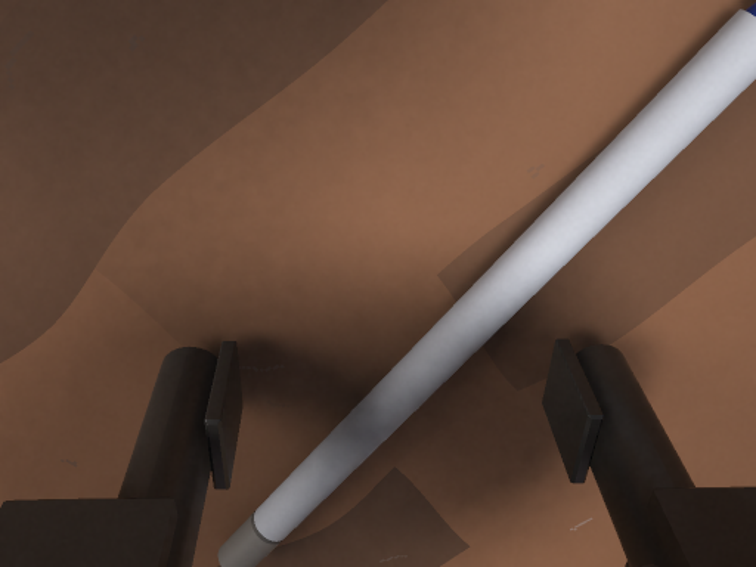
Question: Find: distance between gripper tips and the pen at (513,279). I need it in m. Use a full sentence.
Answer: The pen at (513,279) is located 0.027 m from the end effector's fingertips.

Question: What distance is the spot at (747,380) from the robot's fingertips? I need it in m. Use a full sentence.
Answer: Measured from the fingertips, the spot at (747,380) is 0.067 m away.

